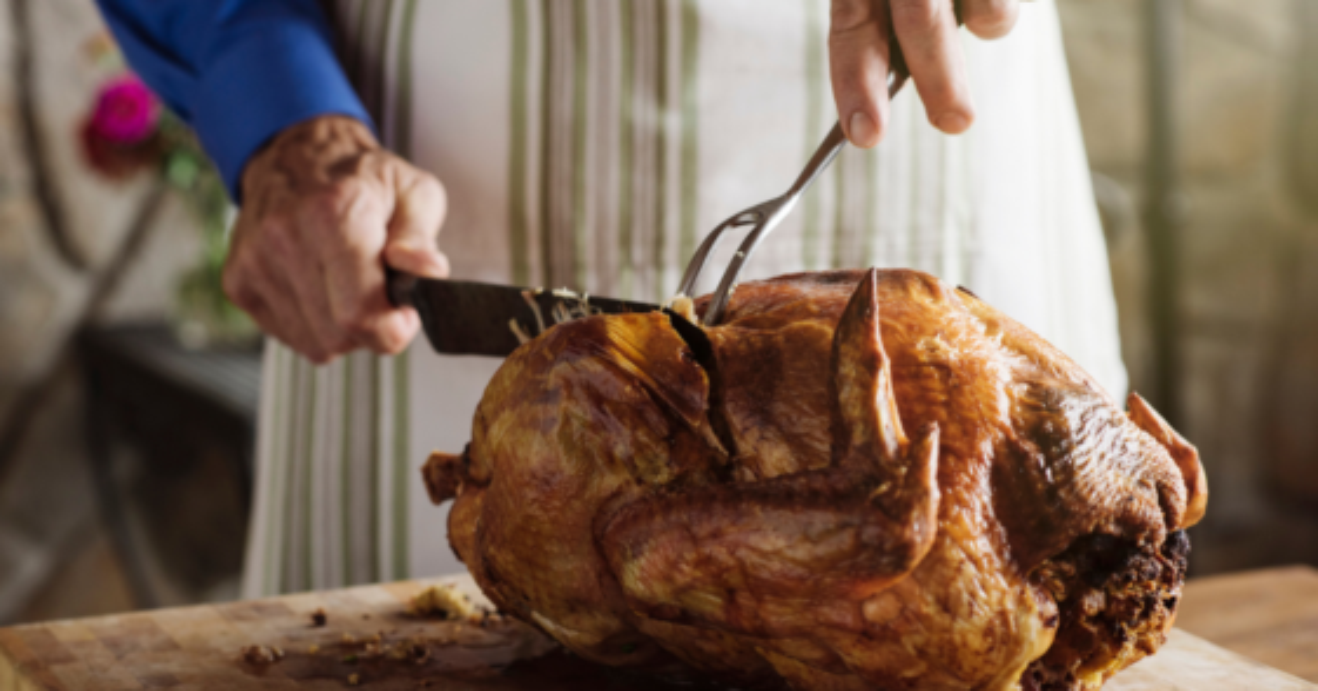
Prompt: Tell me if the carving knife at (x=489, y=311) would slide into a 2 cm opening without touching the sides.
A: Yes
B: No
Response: B

